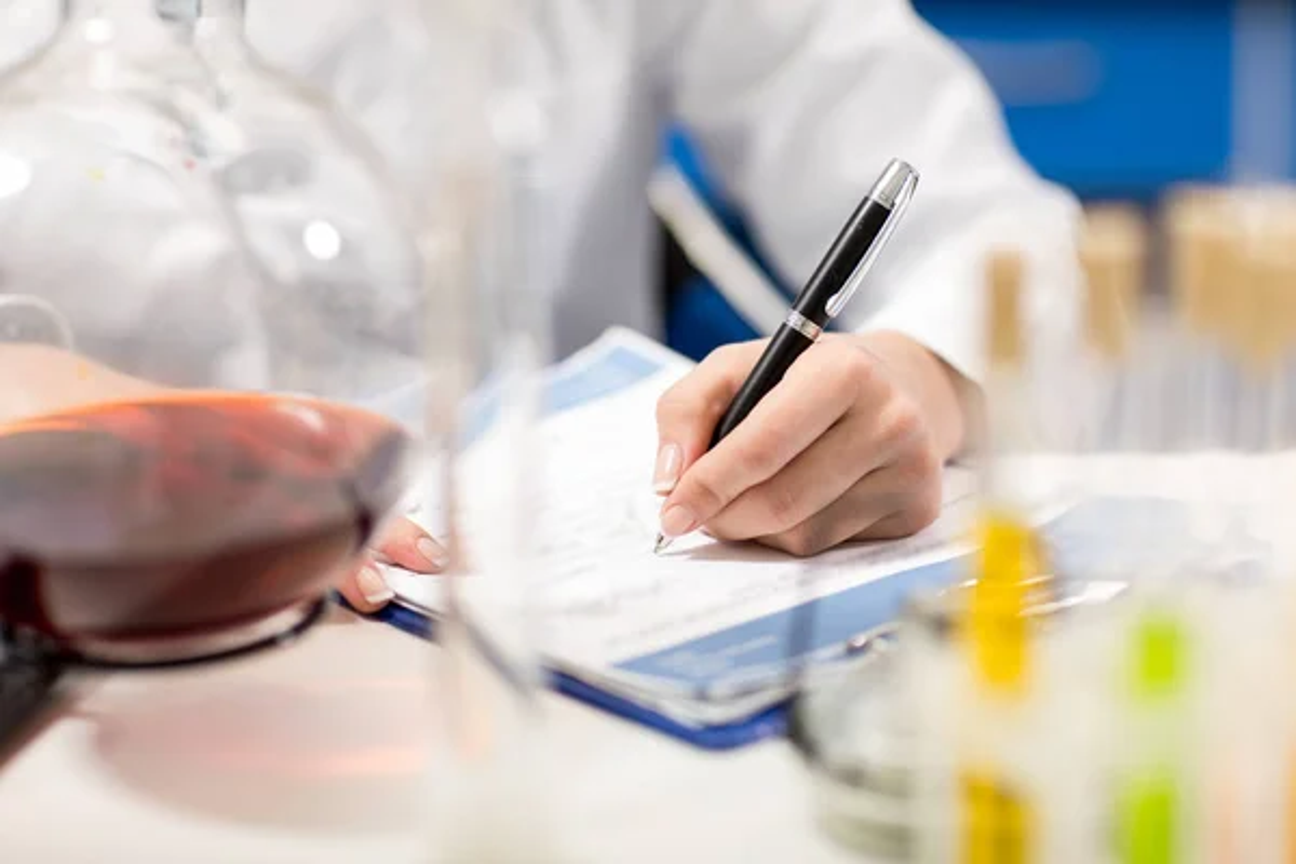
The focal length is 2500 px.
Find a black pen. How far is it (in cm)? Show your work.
Location: (824, 294)
Opposite edges: (655, 549), (910, 169)
Size in pixels = sqrt((910 - 655)**2 + (549 - 169)**2) = 458 px
Real size ~ 14.1 cm
Distance from the camera = focal length * real size / size in pixels = 2500 * 14.1 / 458 = 77.0 cm
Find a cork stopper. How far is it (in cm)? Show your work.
Location: (1113, 277)
Opposite edges: (1109, 359), (1115, 208)
Size in pixels = sqrt((1115 - 1109)**2 + (359 - 208)**2) = 151 px
Real size ~ 3.3 cm
Distance from the camera = focal length * real size / size in pixels = 2500 * 3.3 / 151 = 54.6 cm
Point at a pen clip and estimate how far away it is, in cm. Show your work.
Location: (897, 206)
Opposite edges: (837, 316), (908, 165)
Size in pixels = sqrt((908 - 837)**2 + (316 - 165)**2) = 167 px
Real size ~ 5.1 cm
Distance from the camera = focal length * real size / size in pixels = 2500 * 5.1 / 167 = 76.3 cm
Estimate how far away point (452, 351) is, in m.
0.589
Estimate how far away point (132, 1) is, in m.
0.709
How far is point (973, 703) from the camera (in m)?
0.553
